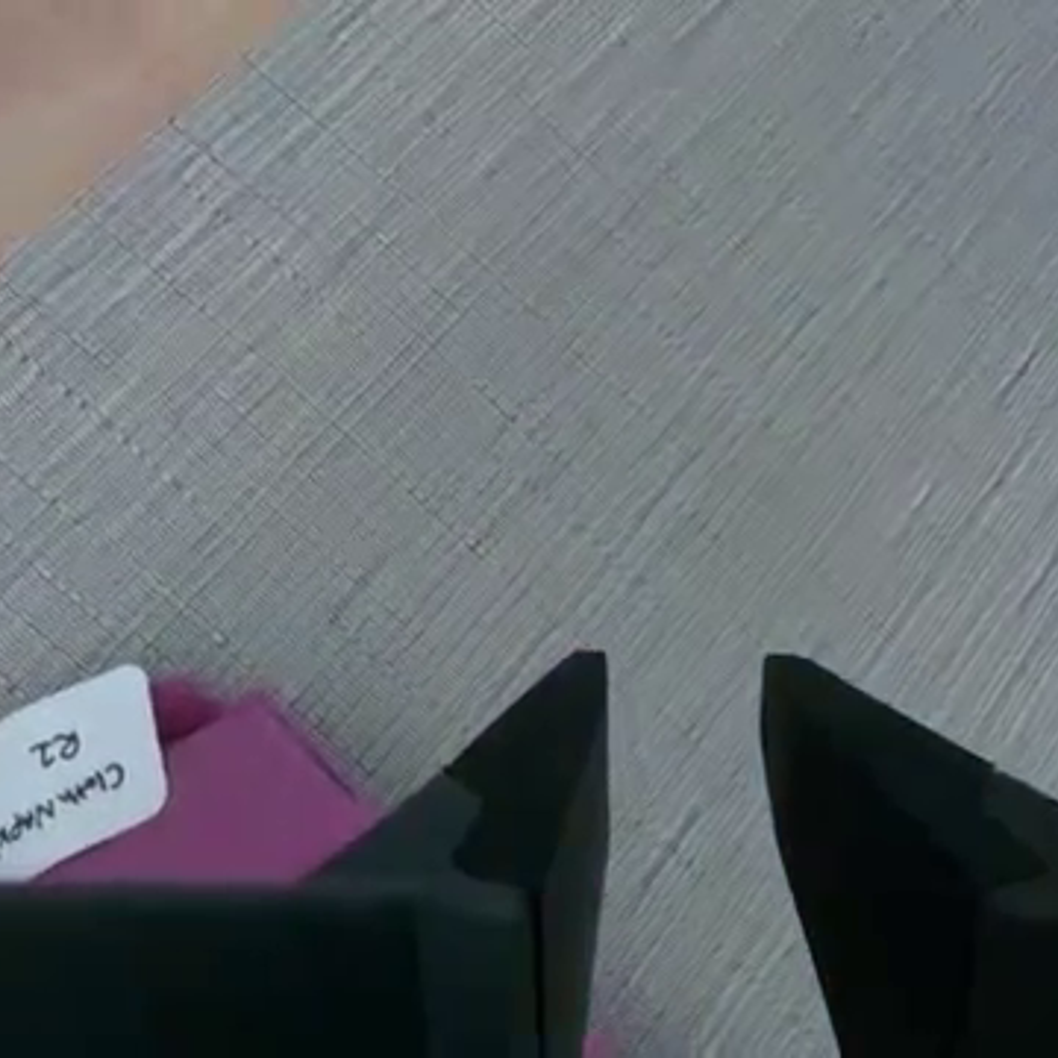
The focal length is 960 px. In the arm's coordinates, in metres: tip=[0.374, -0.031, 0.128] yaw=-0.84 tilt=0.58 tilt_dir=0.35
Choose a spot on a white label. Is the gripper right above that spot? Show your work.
White label: at (48, 771)
Where the gripper would land: (533, 712)
Gap right in the picture ≈ -0.104 m
Gap up in the picture ≈ -0.013 m
Picture right, in the arm's axes = (cos(yaw), sin(yaw)) = (cos(-0.84), sin(-0.84)) = (0.667, -0.745)
Picture up, in the arm's axes = (-sin(yaw), cos(yaw)) = (0.745, 0.667)
Move = gap right × picture right + gap up × picture up = -0.104 × (0.667, -0.745) + (-0.013) × (0.745, 0.667) = (-0.079, 0.069) m
Target = tip + move = (0.374, -0.031) + (-0.079, 0.069) = (0.295, 0.038) m
Distance to move = √((-0.079)² + 0.069²) = 0.105 m
Lined up (within 0.02 m)? 0.105 ≥ 0.02, so no
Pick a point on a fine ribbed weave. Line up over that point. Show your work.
Fine ribbed weave: at (841, 386)
Where the gripper would land: (533, 712)
Gap right in the picture ≈ 0.084 m
Gap up in the picture ≈ 0.089 m
Picture right, in the arm's axes = (cos(yaw), sin(yaw)) = (cos(-0.84), sin(-0.84)) = (0.667, -0.745)
Picture up, in the arm's axes = (-sin(yaw), cos(yaw)) = (0.745, 0.667)
Move = gap right × picture right + gap up × picture up = 0.084 × (0.667, -0.745) + 0.089 × (0.745, 0.667) = (0.122, -0.003) m
Target = tip + move = (0.374, -0.031) + (0.122, -0.003) = (0.496, -0.034) m
Distance to move = √(0.122² + (-0.003)²) = 0.122 m
Lined up before moving (within 0.02 m)? 0.122 ≥ 0.02, so no
